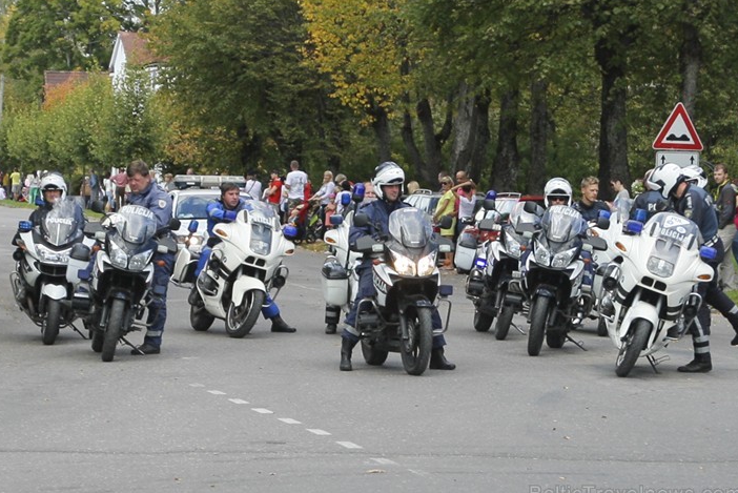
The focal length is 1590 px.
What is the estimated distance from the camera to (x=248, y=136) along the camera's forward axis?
186 ft

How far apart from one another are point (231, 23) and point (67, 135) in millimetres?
23497

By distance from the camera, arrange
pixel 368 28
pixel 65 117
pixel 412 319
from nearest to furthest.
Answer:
pixel 412 319 < pixel 368 28 < pixel 65 117

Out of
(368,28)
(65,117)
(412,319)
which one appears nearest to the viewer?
(412,319)

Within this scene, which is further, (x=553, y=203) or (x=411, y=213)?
(x=553, y=203)

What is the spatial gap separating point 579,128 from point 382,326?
4402 centimetres

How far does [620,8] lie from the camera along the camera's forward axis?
28518mm

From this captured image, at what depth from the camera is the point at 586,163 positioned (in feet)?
164

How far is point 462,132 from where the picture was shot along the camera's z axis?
137 feet

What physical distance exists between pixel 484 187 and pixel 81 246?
127 ft

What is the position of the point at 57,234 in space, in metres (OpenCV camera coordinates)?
(-2.95, -0.11, 15.08)

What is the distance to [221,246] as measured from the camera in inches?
624

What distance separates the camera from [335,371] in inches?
508

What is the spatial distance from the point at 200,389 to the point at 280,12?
4010 cm

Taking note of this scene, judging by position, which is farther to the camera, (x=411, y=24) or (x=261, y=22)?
(x=261, y=22)

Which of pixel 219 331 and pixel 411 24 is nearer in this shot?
pixel 219 331

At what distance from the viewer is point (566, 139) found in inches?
2094

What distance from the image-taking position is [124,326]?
44.2 feet

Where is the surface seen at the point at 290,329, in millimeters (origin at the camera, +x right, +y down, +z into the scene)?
(-816, 866, 16596)

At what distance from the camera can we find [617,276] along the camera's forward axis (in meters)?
13.0

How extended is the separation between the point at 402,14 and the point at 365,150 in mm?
20671

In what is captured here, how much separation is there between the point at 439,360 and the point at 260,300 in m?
3.02

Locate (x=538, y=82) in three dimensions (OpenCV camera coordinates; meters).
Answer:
(4.11, -3.97, 38.55)
